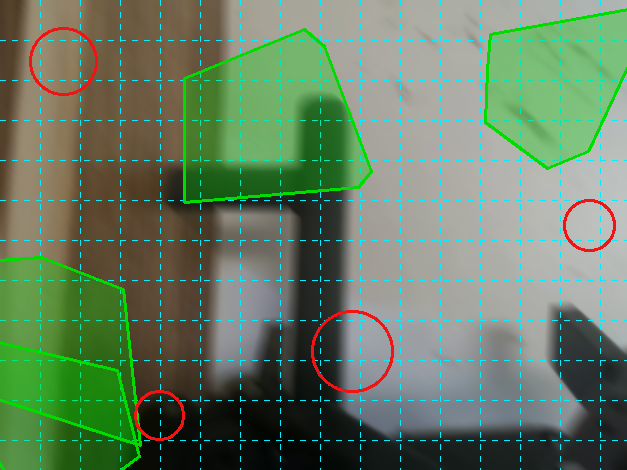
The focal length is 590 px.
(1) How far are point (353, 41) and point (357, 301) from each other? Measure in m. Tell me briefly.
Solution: Straight-line distance, point (353, 41) to point (357, 301): 0.110 m.
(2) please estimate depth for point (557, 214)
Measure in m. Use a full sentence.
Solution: The camera sees point (557, 214) at a depth of 0.232 m.
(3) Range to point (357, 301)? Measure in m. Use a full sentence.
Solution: Point (357, 301) lies at roughly 0.239 m from the camera.
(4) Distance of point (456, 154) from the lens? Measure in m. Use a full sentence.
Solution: The distance from the camera to point (456, 154) comes out to 0.241 m.
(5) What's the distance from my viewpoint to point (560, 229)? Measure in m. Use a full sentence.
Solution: The camera is separated from point (560, 229) by 0.232 m.
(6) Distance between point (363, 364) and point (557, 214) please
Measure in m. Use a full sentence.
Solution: distance from point (363, 364) to point (557, 214) is roughly 0.096 m
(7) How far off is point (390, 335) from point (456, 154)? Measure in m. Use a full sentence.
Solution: The distance separating point (456, 154) and point (390, 335) is roughly 0.078 m.
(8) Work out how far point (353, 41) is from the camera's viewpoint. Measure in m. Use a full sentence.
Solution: Seen from the camera, point (353, 41) lies at a depth of 0.253 m.
